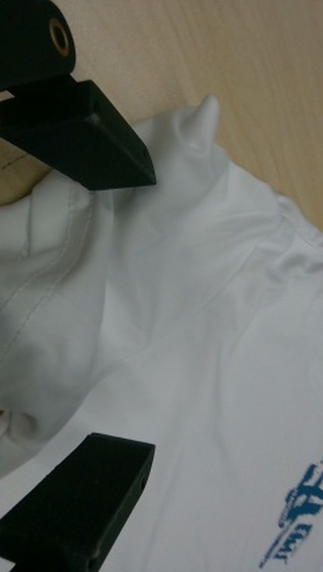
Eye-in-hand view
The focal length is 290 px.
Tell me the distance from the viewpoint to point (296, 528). 22.3 centimetres
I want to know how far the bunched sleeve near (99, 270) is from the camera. 9.3 centimetres
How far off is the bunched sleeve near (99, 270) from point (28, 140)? 4.1 centimetres
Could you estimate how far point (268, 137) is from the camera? 13.7 centimetres
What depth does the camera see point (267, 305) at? 15.8 centimetres
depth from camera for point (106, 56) 9.8 centimetres
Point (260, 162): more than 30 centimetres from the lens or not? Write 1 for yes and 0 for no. 0
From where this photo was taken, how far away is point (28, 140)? 6.2 centimetres
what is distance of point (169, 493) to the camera 15.1 centimetres
